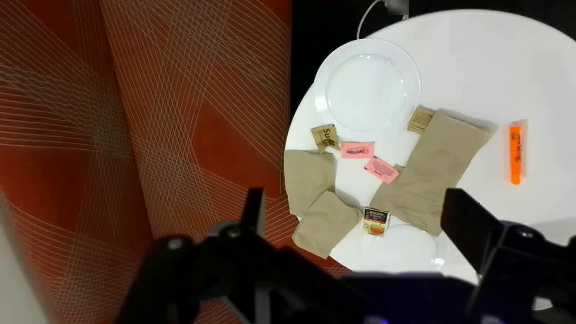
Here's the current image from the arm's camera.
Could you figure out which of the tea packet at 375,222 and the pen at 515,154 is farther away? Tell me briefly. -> The tea packet, I'd say.
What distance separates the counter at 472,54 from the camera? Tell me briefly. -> 535mm from the camera.
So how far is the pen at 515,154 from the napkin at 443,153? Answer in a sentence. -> It comes to 118mm.
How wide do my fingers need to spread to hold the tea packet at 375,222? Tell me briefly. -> Close to 51mm.
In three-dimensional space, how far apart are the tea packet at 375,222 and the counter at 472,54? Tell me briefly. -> Roughly 362mm in a straight line.
